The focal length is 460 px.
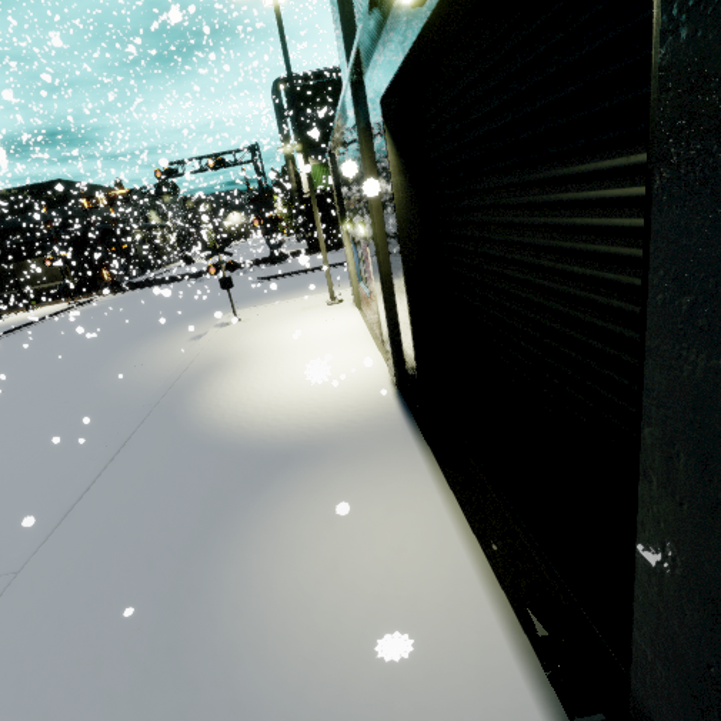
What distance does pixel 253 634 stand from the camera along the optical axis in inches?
147

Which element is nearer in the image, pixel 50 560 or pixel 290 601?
pixel 290 601

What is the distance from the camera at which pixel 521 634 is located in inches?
133

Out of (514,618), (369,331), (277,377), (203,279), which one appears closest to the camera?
(514,618)

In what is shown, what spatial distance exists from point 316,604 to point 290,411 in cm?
445

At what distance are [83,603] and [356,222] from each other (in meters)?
10.0

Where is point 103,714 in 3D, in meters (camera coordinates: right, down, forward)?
(-1.92, 2.64, 3.24)

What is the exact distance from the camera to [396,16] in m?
4.39

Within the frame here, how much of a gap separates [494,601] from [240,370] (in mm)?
8605

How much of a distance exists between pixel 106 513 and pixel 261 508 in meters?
2.25

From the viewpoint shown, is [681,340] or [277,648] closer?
[681,340]

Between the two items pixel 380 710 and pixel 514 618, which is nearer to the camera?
pixel 380 710

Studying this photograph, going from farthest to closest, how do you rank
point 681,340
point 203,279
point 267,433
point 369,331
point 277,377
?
point 203,279 > point 369,331 > point 277,377 > point 267,433 > point 681,340

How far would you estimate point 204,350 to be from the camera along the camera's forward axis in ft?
44.9

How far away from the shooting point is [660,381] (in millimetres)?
1708

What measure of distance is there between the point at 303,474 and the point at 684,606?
4.71 metres

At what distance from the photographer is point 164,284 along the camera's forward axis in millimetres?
39950

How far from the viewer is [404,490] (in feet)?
17.4

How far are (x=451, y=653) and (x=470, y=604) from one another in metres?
0.46

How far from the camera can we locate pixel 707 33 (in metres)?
1.29

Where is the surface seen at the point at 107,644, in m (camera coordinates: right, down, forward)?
(-2.23, 2.50, 3.85)

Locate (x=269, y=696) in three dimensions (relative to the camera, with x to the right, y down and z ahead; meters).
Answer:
(-0.67, 2.44, 3.20)

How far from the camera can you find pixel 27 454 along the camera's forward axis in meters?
8.97
